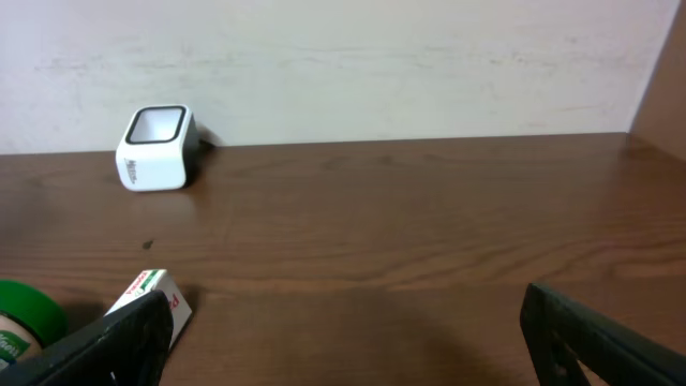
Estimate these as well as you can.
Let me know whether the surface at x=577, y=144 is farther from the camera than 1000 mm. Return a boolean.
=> False
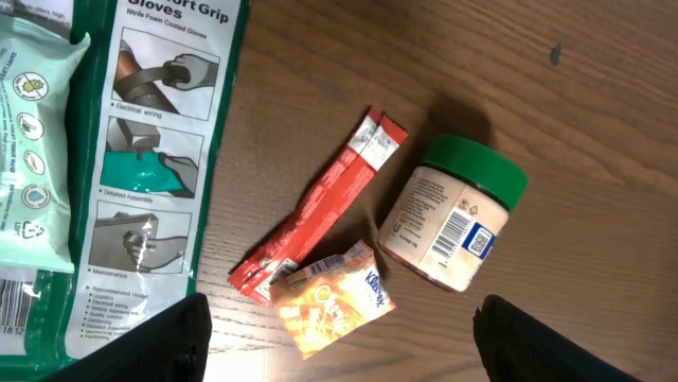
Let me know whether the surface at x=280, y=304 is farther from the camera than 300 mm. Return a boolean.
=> False
